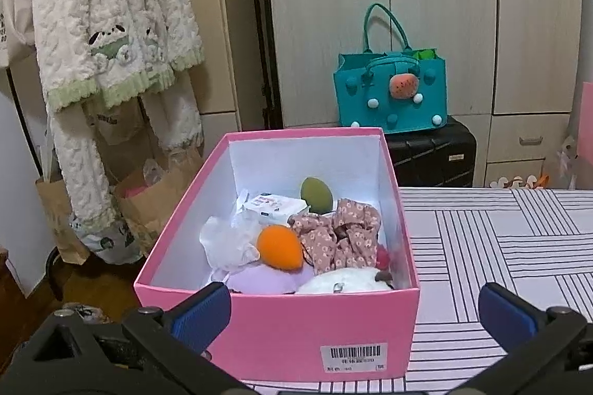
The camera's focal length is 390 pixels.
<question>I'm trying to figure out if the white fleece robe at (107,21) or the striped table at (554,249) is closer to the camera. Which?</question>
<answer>striped table</answer>
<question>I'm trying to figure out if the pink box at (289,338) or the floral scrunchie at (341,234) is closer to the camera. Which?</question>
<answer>pink box</answer>
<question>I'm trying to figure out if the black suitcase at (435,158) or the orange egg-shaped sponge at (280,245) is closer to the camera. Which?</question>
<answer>orange egg-shaped sponge</answer>
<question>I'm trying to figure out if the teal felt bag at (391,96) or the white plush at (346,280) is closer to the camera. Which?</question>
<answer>white plush</answer>
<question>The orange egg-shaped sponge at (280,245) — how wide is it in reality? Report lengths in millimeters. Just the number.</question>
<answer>42</answer>
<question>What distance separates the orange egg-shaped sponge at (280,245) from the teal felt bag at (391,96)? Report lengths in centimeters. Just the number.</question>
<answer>73.2</answer>
